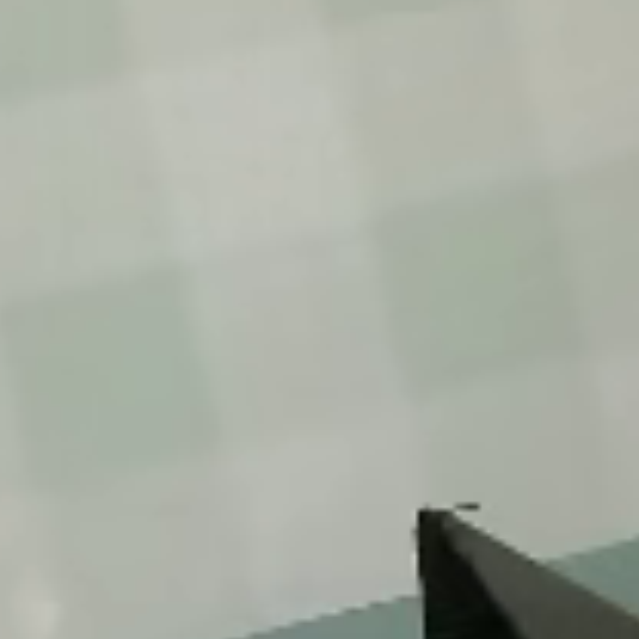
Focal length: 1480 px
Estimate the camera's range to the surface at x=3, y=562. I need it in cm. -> Approx. 29.2 centimetres
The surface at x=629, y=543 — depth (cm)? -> Approx. 31.1 centimetres
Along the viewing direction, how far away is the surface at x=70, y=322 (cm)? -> Approx. 29.4 centimetres
